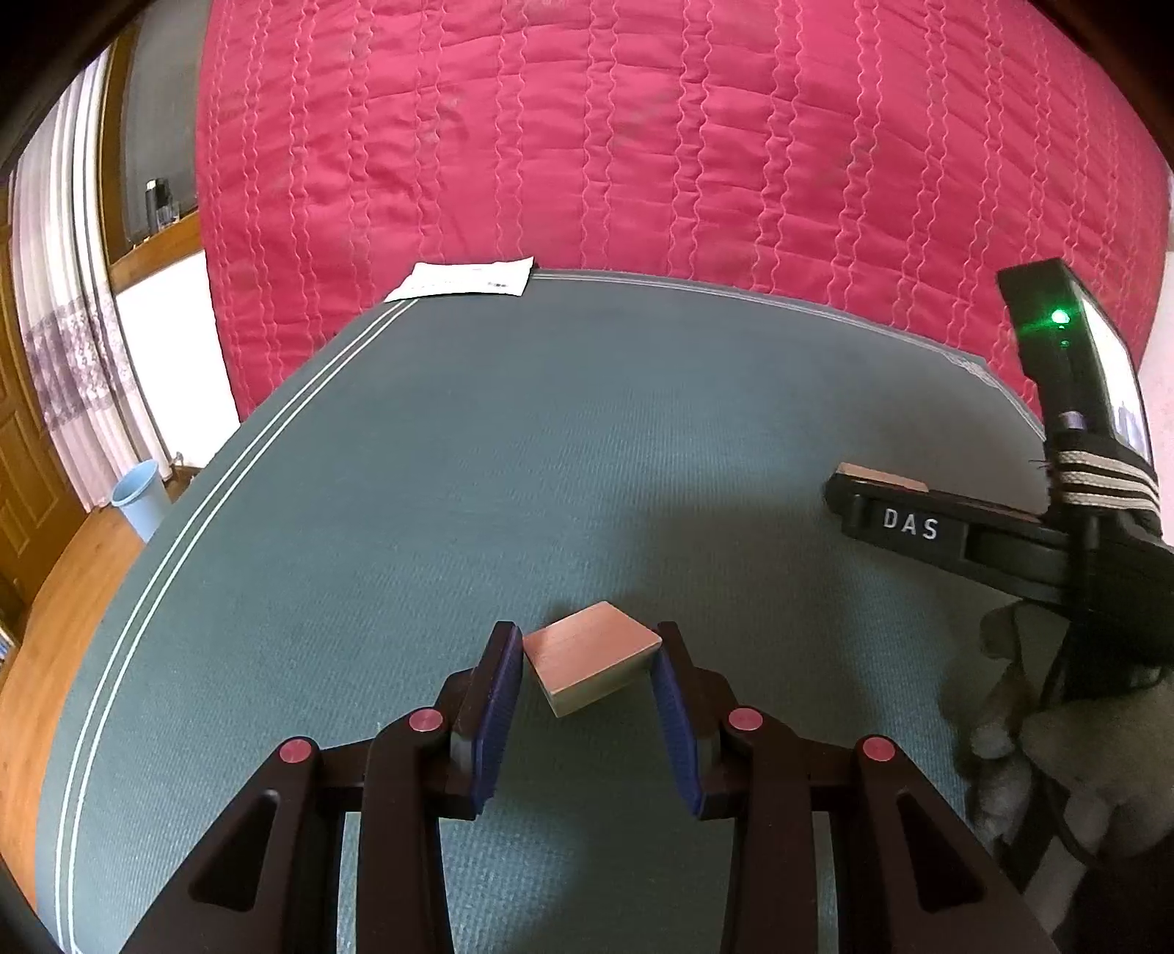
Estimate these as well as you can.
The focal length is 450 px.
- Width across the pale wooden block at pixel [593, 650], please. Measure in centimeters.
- The pale wooden block at pixel [593, 650] is roughly 3.0 cm across.
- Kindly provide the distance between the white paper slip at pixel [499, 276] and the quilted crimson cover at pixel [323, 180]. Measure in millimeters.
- The 3D distance between the white paper slip at pixel [499, 276] and the quilted crimson cover at pixel [323, 180] comes to 312 mm.
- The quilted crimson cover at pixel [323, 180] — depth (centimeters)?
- The camera is separated from the quilted crimson cover at pixel [323, 180] by 39.2 cm.
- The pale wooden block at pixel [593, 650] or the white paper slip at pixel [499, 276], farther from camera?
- Checking the pale wooden block at pixel [593, 650] against the white paper slip at pixel [499, 276], the farther from the camera turns out to be the white paper slip.
